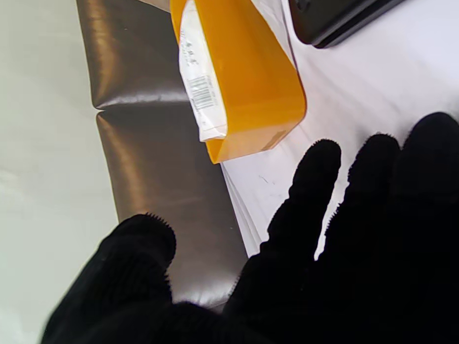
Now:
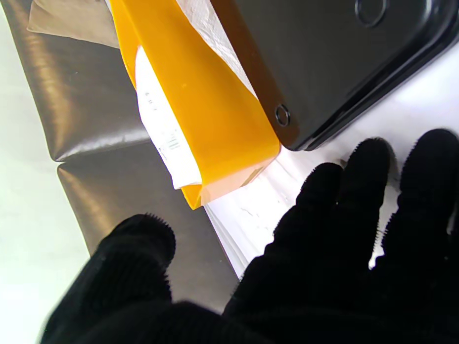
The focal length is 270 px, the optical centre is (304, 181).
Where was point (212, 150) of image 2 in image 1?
[241, 102]
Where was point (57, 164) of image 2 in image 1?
[97, 111]
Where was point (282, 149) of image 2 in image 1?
[306, 114]
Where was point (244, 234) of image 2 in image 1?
[257, 201]
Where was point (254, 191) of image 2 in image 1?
[274, 158]
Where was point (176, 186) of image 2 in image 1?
[201, 138]
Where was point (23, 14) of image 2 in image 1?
out of view
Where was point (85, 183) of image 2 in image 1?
[119, 133]
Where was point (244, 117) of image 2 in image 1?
[276, 76]
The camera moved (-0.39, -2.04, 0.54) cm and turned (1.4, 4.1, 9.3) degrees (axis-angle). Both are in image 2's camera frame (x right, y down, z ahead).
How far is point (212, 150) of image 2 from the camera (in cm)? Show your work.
Match in image 1: (241, 102)
Lens distortion: small
With the camera's turn undone = (241, 102) rotated by (-1.4, -4.1, -9.3) degrees = (209, 120)
Parallax in y = 120 − 150 = -30 px
Pixels from centre = 120 − 181 = -61 px
Depth = (focal length × move down − pixels from centre × move ahead) / parallax = (270 × (-2.04) − (-61) × 0.54) / (-30) = (-550.8 − (-32.94)) / (-30) = -517.86 / (-30) = 17.3 cm
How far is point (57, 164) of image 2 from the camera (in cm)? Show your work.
Match in image 1: (97, 111)
Lens distortion: small
With the camera's turn undone = (97, 111) rotated by (-1.4, -4.1, -9.3) degrees = (57, 152)
Parallax in y = 152 − 164 = -12 px
Pixels from centre = 152 − 181 = -29 px
Depth = (focal length × move down − pixels from centre × move ahead) / parallax = (270 × (-2.04) − (-29) × 0.54) / (-12) = (-550.8 − (-15.66)) / (-12) = -535.14 / (-12) = 44.6 cm
